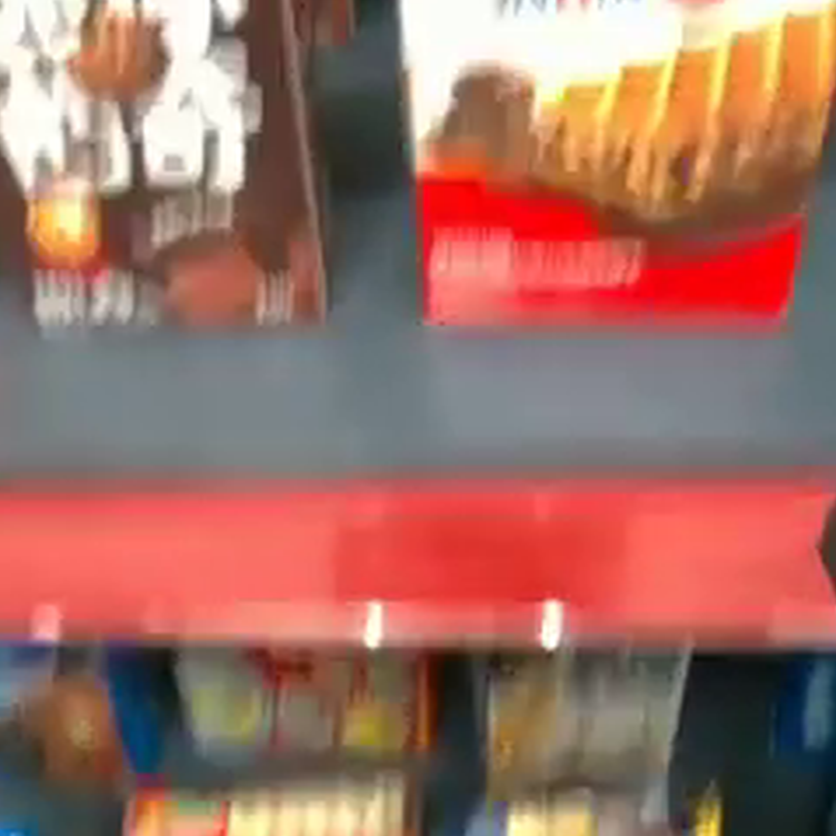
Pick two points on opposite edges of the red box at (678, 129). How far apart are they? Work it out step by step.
Actual size ≈ 9.5 cm
Endpoints: (411, 129), (823, 129)
Size in pixels = 823 − 411 = 412 px
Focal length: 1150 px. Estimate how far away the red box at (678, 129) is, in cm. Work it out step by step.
Depth = focal length × actual size / size in pixels = 1150 × 9.5 / 412 = 26.5 cm
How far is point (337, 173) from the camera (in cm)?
37.8
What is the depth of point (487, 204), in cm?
28.9
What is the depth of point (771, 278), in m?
0.294
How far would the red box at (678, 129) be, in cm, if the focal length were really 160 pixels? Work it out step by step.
Depth = focal length × actual size / size in pixels = 160 × 9.5 / 412 = 3.7 cm
